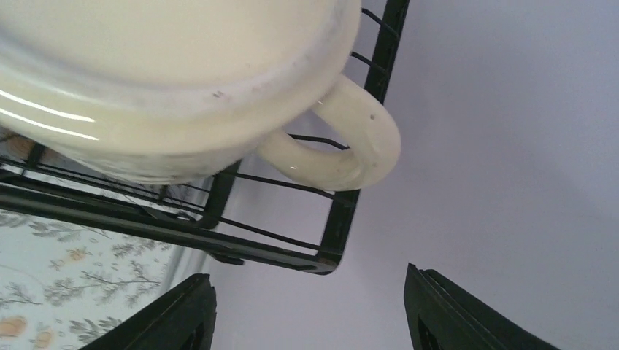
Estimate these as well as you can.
Prompt: Where would you grab the dish rack at (99, 215), its right or left side, to pull it in toward the middle of the image?
Response: right

Prompt: Which of the image's two halves, left or right, should you print if you want the mug at (215, 78) in the print?
Response: left

